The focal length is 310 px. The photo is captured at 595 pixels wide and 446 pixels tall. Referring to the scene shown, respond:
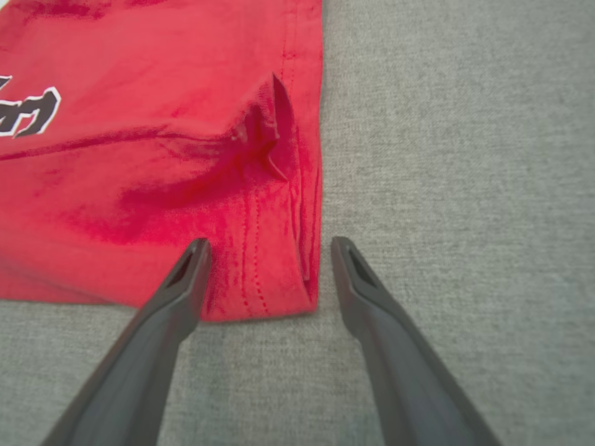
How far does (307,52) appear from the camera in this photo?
14.2 centimetres

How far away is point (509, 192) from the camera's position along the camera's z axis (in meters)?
0.109

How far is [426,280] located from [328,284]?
2.9 cm

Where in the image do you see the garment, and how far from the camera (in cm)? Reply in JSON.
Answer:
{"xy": [110, 155], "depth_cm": 10.9}

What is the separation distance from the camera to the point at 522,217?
4.15 inches

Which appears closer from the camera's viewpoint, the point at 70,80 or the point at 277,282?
the point at 277,282

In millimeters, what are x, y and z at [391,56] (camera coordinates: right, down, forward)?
(43, -77, 145)

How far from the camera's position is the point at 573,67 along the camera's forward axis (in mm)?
131

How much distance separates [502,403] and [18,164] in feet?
0.634

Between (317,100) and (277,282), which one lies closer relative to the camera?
(277,282)

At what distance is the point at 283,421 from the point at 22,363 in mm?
101

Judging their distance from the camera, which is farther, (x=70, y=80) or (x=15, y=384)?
(x=70, y=80)

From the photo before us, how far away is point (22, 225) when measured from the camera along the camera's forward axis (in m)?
0.114

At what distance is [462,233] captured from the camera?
10.5 cm

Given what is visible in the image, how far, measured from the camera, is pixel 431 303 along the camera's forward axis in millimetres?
97

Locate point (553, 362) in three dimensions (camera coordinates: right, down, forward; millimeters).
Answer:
(69, 38, 88)

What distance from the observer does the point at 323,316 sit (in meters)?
0.098

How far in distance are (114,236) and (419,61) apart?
15.0 centimetres
